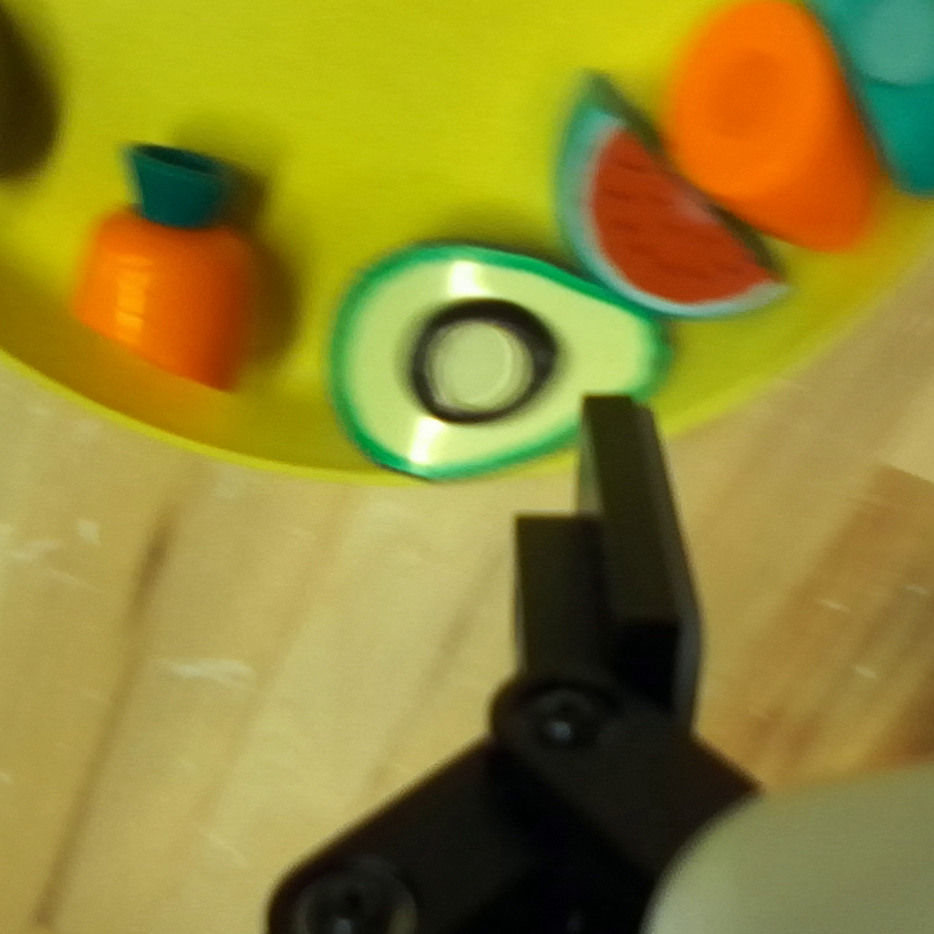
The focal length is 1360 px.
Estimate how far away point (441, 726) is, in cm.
35.8
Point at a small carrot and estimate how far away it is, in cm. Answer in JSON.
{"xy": [170, 289], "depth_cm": 25.7}
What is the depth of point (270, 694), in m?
0.354
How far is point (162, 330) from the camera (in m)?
0.258
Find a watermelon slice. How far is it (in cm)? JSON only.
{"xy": [659, 224], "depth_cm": 25.7}
